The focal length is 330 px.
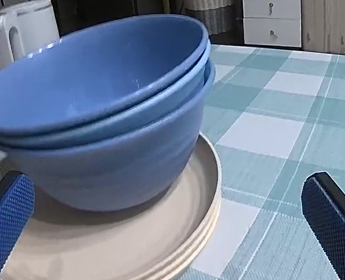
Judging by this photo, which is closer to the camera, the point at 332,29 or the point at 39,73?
the point at 39,73

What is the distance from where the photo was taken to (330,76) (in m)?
0.498

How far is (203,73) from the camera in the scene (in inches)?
7.90

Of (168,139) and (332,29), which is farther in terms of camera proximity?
(332,29)

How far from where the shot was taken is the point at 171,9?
2442mm

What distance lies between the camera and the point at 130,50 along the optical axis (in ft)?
1.016

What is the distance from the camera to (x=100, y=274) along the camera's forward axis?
0.217m

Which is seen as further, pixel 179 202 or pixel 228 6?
pixel 228 6

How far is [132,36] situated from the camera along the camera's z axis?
30.5cm

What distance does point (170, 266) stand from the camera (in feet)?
0.621

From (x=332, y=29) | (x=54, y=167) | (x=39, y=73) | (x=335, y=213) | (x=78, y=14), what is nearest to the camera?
(x=335, y=213)

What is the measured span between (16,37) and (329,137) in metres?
0.687

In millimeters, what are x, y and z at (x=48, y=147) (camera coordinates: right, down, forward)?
(-69, 6, 174)

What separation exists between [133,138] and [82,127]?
0.028m

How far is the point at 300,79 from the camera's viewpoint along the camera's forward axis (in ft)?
1.646

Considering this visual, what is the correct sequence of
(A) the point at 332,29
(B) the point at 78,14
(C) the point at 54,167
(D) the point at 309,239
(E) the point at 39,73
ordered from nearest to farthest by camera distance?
1. (C) the point at 54,167
2. (D) the point at 309,239
3. (E) the point at 39,73
4. (A) the point at 332,29
5. (B) the point at 78,14

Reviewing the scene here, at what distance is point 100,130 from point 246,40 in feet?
6.771

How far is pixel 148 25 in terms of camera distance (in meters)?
0.295

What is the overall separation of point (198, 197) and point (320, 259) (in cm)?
10.9

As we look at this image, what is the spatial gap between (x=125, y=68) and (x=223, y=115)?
0.553ft

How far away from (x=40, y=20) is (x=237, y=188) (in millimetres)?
643

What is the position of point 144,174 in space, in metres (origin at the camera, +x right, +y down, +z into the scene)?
(-0.018, 0.022, 0.209)

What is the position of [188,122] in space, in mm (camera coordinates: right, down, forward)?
(10, -11, 203)
